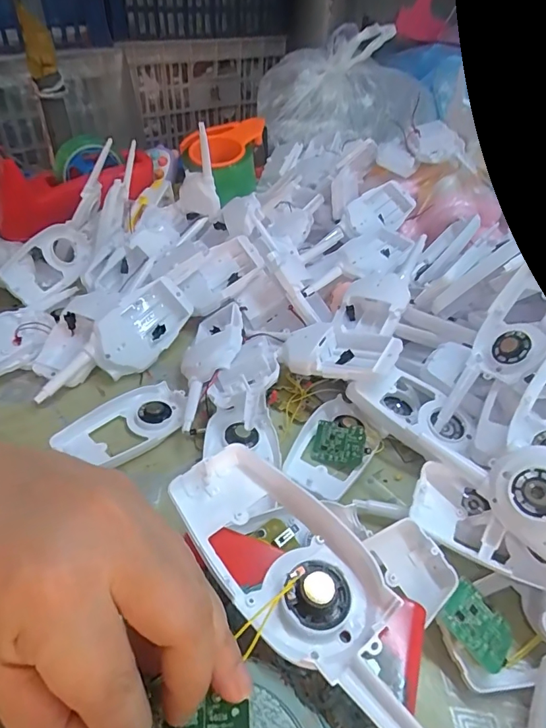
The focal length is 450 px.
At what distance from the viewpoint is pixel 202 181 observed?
540 millimetres

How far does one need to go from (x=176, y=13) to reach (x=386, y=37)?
2.258 ft

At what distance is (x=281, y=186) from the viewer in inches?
19.93

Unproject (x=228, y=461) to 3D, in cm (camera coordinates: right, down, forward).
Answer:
(-2.4, 5.3, 24.5)

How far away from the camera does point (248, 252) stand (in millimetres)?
488

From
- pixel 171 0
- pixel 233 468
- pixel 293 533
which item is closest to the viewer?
pixel 293 533

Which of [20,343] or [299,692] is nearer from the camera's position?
[299,692]

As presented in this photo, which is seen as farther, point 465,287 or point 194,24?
point 194,24

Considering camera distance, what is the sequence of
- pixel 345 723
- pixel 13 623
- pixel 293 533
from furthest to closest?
pixel 293 533
pixel 345 723
pixel 13 623

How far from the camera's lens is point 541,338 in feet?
1.122

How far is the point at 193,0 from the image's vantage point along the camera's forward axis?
1.126 metres

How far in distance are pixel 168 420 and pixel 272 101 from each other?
0.581 meters

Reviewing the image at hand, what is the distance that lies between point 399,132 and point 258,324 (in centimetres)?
45.8

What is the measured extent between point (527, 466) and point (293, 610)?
175mm

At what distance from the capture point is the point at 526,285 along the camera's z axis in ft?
1.221

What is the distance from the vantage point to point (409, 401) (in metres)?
0.410

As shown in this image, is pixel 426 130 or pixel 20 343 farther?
pixel 426 130

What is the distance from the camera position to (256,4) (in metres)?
1.229

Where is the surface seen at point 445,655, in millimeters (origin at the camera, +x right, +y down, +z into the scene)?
(102, 172, 268)

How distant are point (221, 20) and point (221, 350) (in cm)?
119.0

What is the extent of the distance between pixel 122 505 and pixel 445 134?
2.209 feet

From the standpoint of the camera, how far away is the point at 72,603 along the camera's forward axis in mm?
118

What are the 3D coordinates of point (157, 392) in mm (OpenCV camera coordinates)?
(-105, 26, 413)
